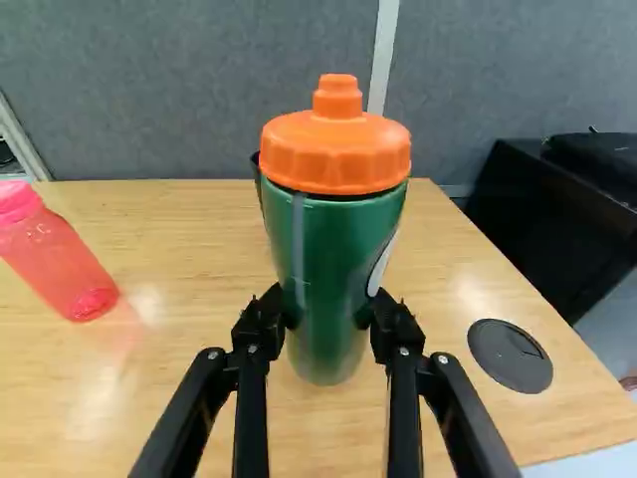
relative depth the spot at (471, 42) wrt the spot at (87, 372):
26 cm
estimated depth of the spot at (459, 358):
27 cm
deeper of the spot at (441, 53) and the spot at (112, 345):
The spot at (441, 53)
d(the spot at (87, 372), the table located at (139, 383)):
6 cm
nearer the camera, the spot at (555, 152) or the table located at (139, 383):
The table located at (139, 383)
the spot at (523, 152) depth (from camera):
56 cm
